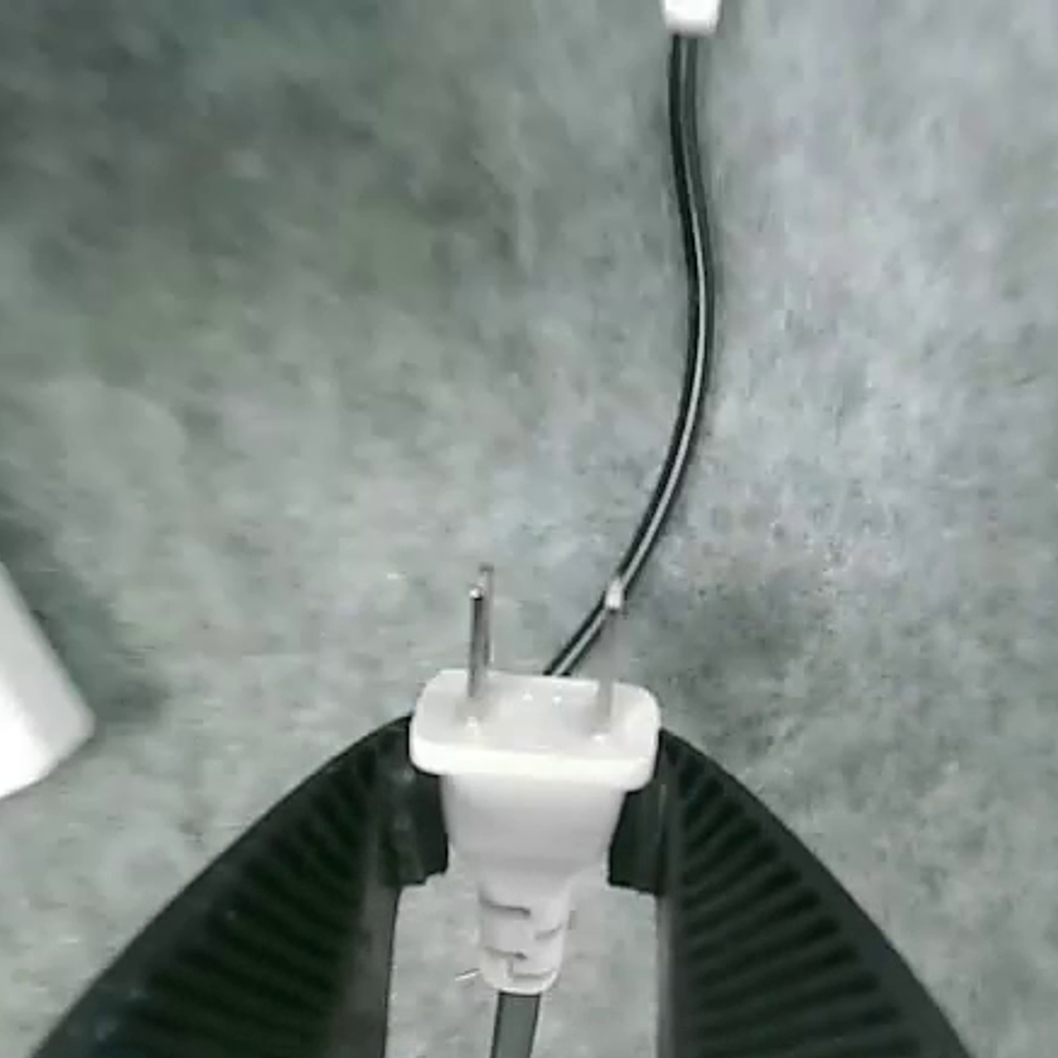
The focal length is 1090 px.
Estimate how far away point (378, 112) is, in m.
0.15
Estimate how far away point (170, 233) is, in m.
0.15
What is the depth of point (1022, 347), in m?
0.17
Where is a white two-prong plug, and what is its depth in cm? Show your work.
Location: (536, 756)
Edges: (410, 740), (611, 836)
Size in pixels = √((611 − 410)² + (836 − 740)²) = 223 px
Actual size ≈ 2.5 cm
Distance = focal length × actual size / size in pixels = 1090 × 2.5 / 223 = 12.2 cm
